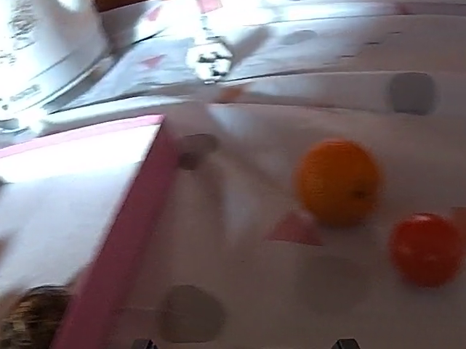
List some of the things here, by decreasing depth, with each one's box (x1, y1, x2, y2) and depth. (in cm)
orange fruit: [294, 139, 381, 227], 19.2 cm
red tomato: [389, 213, 465, 287], 16.5 cm

